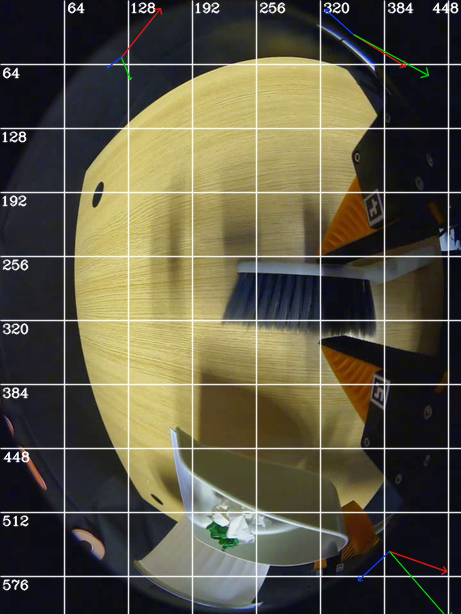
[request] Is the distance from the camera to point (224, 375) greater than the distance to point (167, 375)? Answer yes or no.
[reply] No
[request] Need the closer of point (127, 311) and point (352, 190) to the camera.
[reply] Point (352, 190)
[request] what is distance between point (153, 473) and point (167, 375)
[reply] 12 in
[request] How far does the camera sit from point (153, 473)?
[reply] 12 in
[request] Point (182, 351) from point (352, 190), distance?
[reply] 8 in
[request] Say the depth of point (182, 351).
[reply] 8 in
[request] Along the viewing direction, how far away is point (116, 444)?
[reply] 14 in
